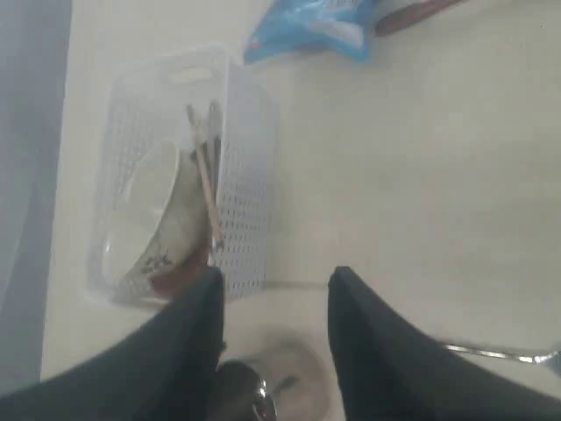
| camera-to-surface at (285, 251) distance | 341 millimetres. |
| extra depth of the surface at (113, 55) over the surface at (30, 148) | 69 millimetres. |
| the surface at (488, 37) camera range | 305 millimetres. |
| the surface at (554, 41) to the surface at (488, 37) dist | 41 millimetres. |
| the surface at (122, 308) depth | 347 millimetres. |
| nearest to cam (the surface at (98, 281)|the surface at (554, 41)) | The surface at (554, 41). |
